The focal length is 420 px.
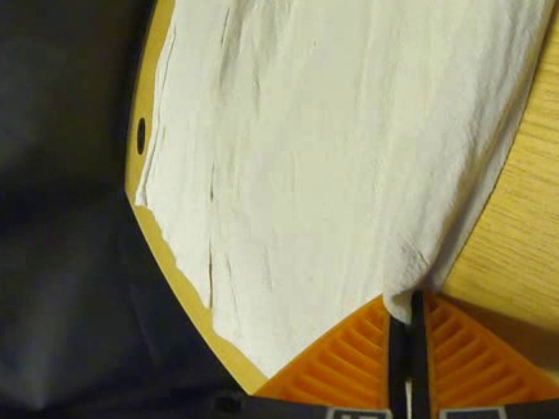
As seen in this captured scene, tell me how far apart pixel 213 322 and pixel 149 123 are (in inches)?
11.61

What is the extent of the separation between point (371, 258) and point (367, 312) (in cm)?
3.1

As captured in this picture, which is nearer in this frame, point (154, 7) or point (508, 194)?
point (508, 194)

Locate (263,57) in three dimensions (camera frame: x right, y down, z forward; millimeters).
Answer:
(-12, -94, 214)

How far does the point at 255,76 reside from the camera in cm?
22.1

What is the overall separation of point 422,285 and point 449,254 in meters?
0.017

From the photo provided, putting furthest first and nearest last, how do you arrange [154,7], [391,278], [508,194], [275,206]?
[154,7] → [275,206] → [391,278] → [508,194]

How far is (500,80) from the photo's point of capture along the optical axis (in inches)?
3.69

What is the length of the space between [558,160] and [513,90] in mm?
26

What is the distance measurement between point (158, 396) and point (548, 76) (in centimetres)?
76.6

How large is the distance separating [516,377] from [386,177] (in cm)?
8.9

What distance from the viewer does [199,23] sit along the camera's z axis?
31.1 centimetres

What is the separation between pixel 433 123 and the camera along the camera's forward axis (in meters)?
0.116

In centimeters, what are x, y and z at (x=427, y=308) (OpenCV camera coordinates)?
(4.4, 3.7, 12.2)

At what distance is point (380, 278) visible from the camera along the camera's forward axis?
6.01 inches

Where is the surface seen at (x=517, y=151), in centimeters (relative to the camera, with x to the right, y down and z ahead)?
(6.6, -1.7, 9.9)

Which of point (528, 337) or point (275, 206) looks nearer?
point (528, 337)

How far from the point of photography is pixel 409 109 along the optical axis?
0.128 m

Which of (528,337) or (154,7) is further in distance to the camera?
(154,7)

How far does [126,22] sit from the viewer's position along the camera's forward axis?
1.724 ft

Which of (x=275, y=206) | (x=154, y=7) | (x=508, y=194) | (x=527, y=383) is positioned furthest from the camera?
(x=154, y=7)

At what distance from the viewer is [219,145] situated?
0.270 metres

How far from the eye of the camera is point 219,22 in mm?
268
